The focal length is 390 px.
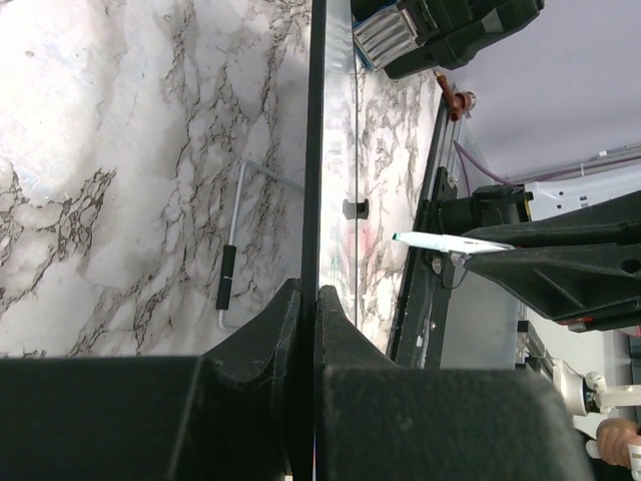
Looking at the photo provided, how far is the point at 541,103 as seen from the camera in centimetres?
81.0

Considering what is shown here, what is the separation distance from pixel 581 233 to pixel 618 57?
27.97 inches

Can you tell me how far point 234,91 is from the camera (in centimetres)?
36.1

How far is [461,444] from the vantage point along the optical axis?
3.6 centimetres

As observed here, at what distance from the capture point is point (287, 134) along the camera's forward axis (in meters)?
0.408

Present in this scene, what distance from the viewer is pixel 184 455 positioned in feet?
0.120

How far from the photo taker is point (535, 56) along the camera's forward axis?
74.2cm

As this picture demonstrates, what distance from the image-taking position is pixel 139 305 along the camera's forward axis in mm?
271

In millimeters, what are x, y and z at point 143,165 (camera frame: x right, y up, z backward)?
(-131, 58, -286)

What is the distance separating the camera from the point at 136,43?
29.2 centimetres

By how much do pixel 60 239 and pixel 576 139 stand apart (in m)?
0.975

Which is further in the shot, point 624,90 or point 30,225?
point 624,90

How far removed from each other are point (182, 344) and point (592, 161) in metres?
0.959

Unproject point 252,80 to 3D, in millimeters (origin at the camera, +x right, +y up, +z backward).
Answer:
(-68, 160, -380)

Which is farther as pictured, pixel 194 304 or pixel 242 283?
pixel 242 283

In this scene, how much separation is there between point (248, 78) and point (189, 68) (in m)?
0.066

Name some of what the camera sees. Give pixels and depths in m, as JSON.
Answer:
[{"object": "marker", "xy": [441, 241], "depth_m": 0.224}]

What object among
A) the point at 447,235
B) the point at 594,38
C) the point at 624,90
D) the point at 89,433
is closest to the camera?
the point at 89,433
